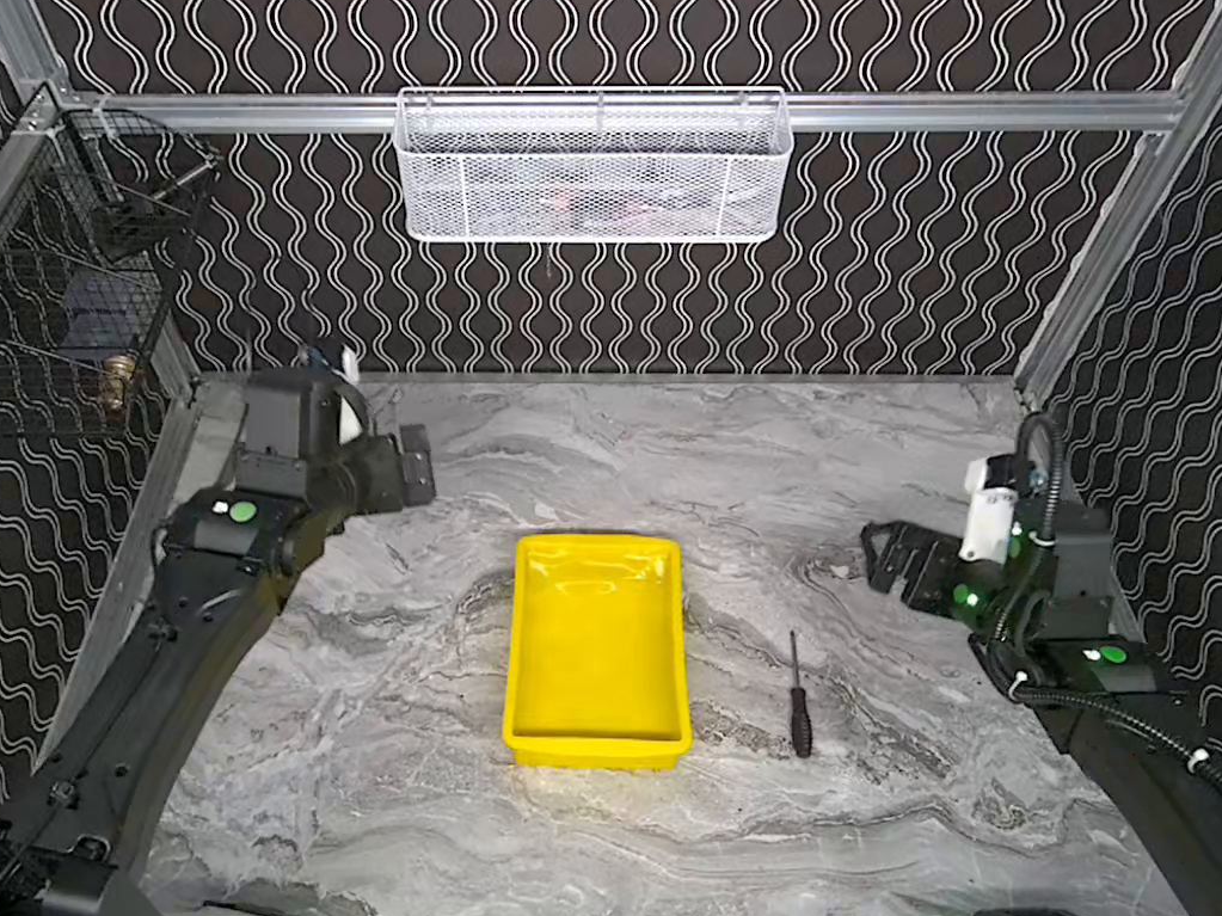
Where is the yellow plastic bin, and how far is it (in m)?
(594, 677), 0.945 m
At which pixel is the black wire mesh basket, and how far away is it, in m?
(50, 288), 0.961 m
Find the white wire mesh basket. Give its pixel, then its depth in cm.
(602, 178), 131.5 cm
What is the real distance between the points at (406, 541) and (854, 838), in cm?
57.8
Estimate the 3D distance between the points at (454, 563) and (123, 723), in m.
0.601
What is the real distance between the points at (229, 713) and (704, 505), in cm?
58.7
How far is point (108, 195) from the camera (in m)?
1.010
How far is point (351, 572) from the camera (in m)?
1.030
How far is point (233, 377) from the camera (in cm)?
127.0
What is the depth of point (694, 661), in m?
0.967
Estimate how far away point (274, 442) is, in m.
0.593
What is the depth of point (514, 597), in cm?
93.1
